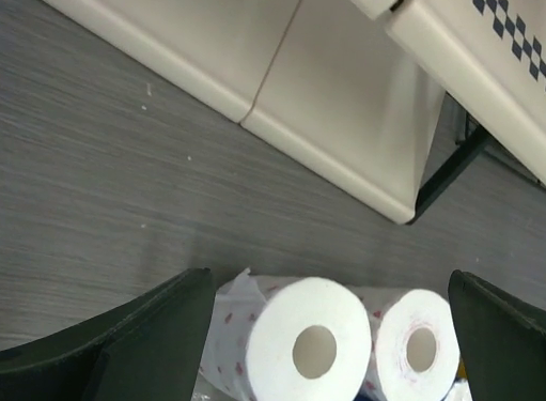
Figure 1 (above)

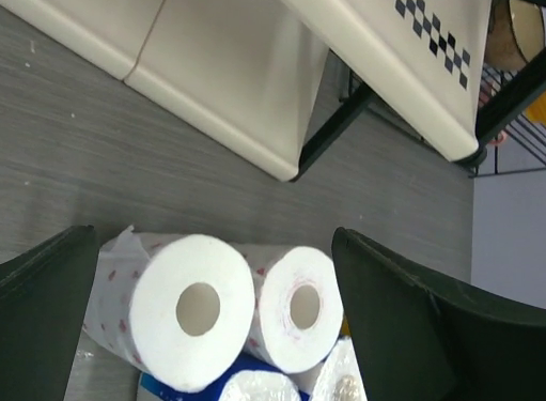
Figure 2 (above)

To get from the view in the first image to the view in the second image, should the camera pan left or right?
right

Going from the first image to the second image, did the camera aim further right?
yes

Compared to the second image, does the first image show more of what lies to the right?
no

